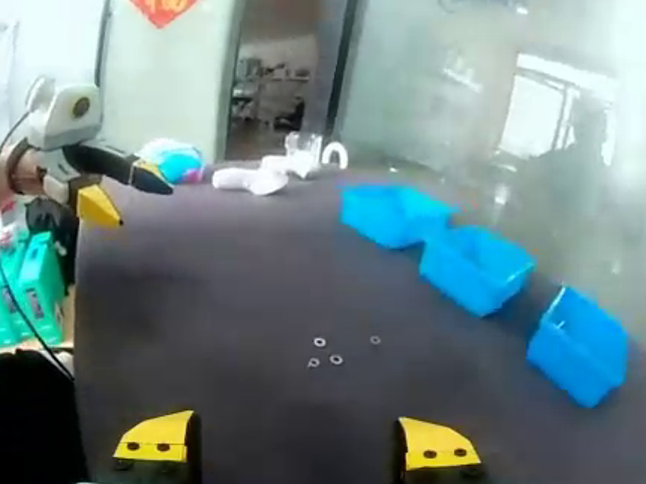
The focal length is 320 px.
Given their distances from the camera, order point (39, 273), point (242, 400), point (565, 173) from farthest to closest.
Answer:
point (39, 273) > point (565, 173) > point (242, 400)

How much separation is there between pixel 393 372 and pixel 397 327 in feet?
0.202

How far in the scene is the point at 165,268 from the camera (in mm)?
308

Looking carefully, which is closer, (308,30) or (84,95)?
(84,95)

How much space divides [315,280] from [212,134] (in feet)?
5.253

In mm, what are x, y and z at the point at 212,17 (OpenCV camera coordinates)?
(-564, -1233, 1320)

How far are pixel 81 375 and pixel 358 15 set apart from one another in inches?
41.02

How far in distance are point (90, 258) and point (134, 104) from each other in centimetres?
148.1

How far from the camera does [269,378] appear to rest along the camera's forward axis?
8.44 inches

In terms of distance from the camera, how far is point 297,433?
0.177 meters

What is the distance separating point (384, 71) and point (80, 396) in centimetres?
91.4

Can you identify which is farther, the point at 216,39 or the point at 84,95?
the point at 216,39

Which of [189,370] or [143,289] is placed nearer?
[189,370]

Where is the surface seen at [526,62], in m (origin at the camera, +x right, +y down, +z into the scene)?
(0.416, -0.374, 0.469)

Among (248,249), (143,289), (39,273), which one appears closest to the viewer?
(143,289)

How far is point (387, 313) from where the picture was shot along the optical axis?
0.312 metres

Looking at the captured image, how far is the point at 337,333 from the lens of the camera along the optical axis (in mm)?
274

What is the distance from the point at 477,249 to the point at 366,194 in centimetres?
20.4

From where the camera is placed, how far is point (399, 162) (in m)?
0.802

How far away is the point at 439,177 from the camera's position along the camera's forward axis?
713 mm

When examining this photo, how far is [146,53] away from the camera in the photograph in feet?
4.084

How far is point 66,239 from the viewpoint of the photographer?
3.956ft

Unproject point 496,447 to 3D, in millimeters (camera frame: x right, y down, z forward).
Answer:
(138, 153, 179)
